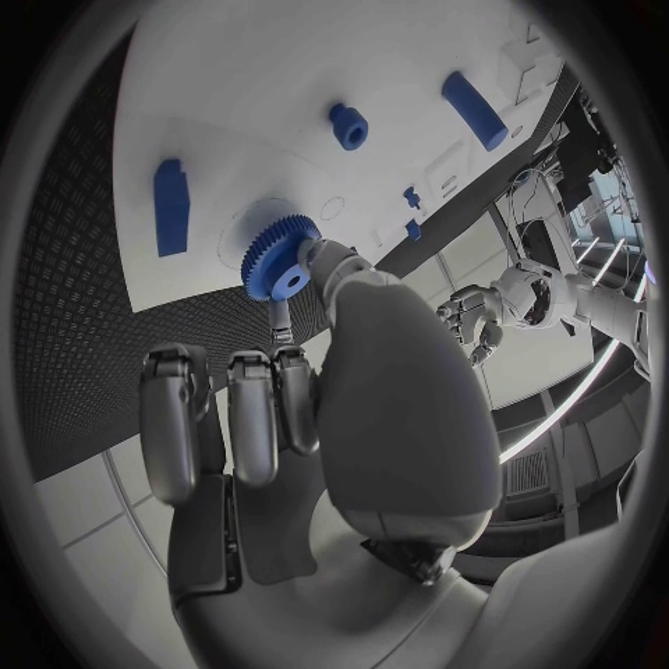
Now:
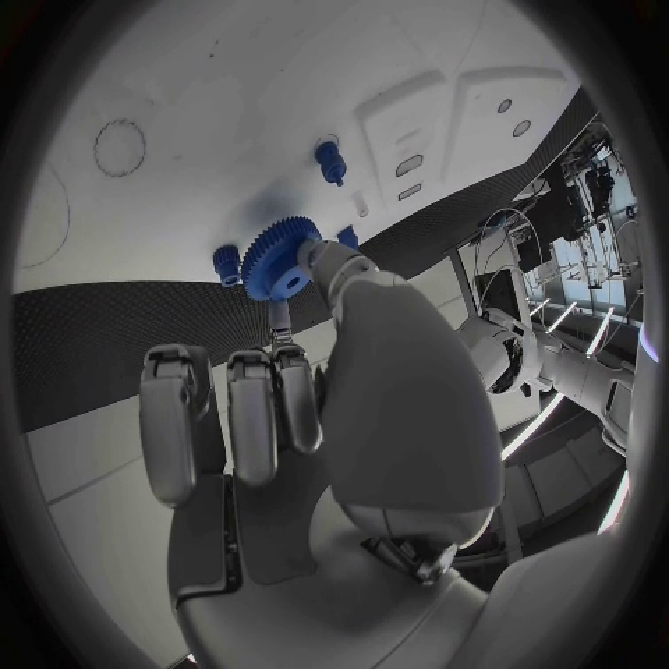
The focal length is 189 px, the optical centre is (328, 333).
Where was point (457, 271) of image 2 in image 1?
[497, 223]
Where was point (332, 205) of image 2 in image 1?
[405, 209]
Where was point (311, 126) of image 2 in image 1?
[403, 179]
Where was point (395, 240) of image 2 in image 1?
[440, 214]
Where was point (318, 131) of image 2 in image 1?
[406, 180]
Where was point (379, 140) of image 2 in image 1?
[433, 173]
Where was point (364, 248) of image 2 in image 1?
[419, 226]
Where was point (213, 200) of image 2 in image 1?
[354, 221]
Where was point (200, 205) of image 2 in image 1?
[347, 225]
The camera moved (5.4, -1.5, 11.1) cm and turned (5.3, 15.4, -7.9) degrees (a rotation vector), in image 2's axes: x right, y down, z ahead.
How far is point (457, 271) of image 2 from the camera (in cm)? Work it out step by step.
In image 1: (497, 223)
Lens distortion: too large to triangulate
Depth: about 70.2 cm
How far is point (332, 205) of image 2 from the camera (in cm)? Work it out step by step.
In image 1: (405, 209)
Lens distortion: too large to triangulate
Depth: about 14.9 cm
